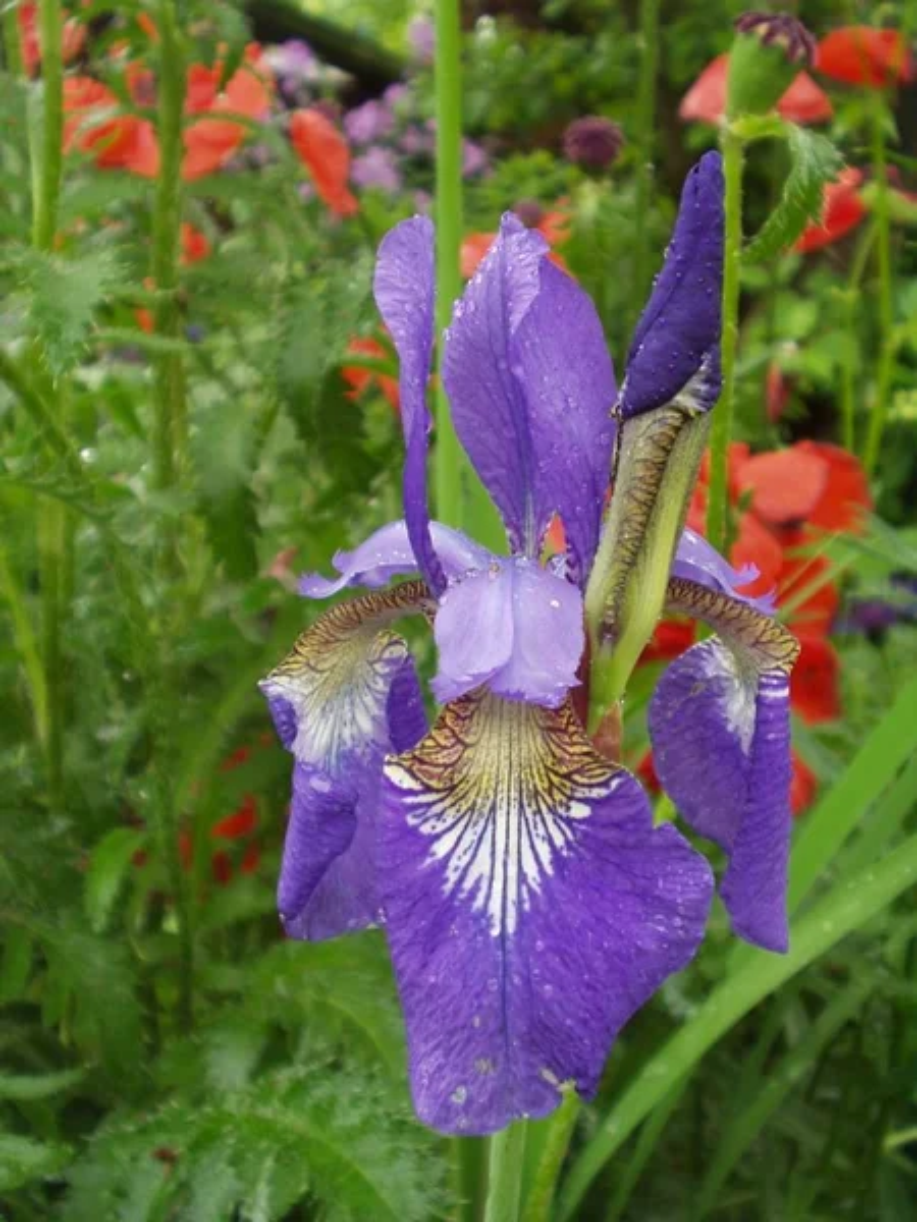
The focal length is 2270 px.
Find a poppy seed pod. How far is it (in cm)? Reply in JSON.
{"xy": [765, 60], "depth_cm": 34.1}
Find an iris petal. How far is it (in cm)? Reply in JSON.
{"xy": [522, 911], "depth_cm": 23.7}
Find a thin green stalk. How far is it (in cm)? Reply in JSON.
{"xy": [728, 343], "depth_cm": 33.0}
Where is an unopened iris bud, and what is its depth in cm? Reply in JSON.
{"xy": [659, 434], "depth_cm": 26.2}
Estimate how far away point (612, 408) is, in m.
0.27
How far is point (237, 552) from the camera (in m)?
0.37
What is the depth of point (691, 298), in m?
0.25
